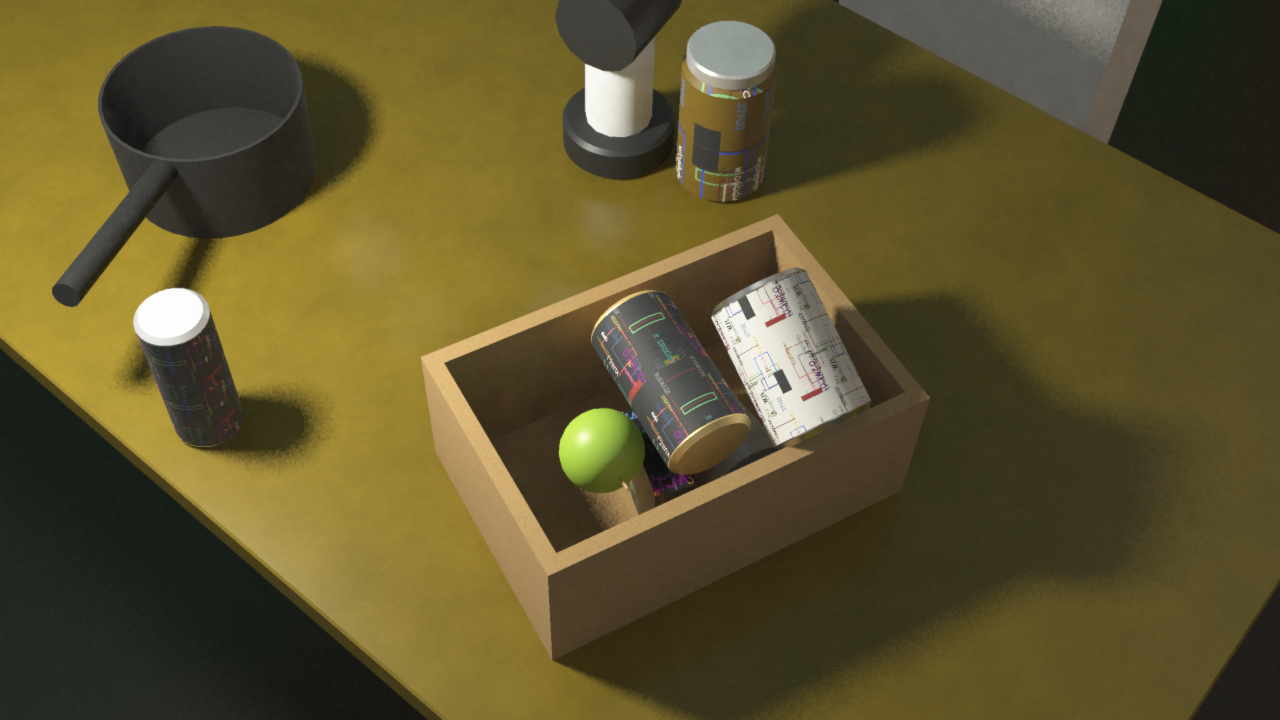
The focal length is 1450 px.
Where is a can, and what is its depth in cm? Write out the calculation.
Position in the image: (670, 382)
Edges: (618, 301), (720, 461)
Apparent span = √((720 − 618)² + (461 − 301)²) = 190 px
Actual span ≈ 13.3 cm
Distance = focal length × actual span ÷ apparent span = 1450 × 13.3 ÷ 190 = 101.5 cm
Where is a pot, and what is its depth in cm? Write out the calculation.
Position in the image: (197, 118)
Edges: (124, 57), (199, 237)
Apparent span = √((199 − 124)² + (237 − 57)²) = 195 px
Actual span ≈ 17.3 cm
Distance = focal length × actual span ÷ apparent span = 1450 × 17.3 ÷ 195 = 128.6 cm
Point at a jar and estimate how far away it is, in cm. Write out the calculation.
Position in the image: (725, 110)
Edges: (721, 200), (732, 21)
Apparent span = √((732 − 721)² + (200 − 21)²) = 179 px
Actual span ≈ 15.6 cm
Distance = focal length × actual span ÷ apparent span = 1450 × 15.6 ÷ 179 = 126.4 cm
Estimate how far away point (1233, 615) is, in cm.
105.2
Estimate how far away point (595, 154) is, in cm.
128.6
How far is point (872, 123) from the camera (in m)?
1.362
